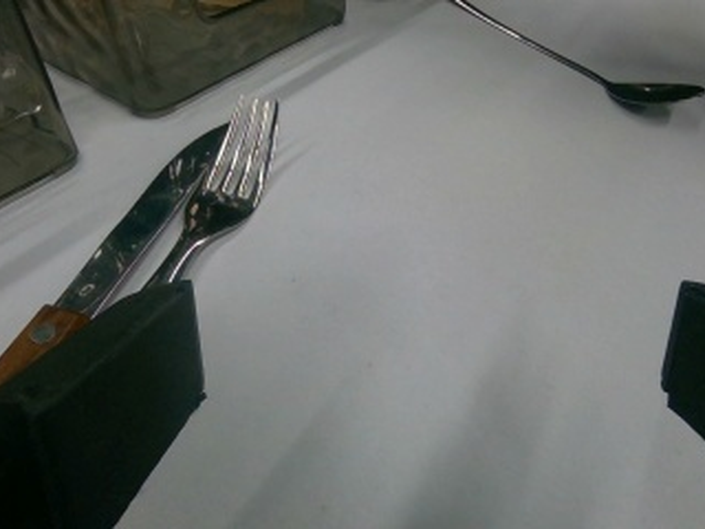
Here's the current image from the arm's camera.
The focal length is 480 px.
**Estimate the distance that separates the spot at x=439, y=206 and the spot at x=664, y=62. In millimetres, please. Tell me briefly.**
Roughly 240 millimetres in a straight line.

**The spot at x=516, y=49 further away than the spot at x=384, y=128?**
Yes

**What depth would a depth sensor at the camera report for the spot at x=664, y=62, in millimetres? Tell me briefly.**
The depth is 310 millimetres.

**Is the spot at x=439, y=206 farther from the camera than the spot at x=115, y=358, or is it the other way around? Tell me briefly.**
The spot at x=439, y=206 sits farther back.

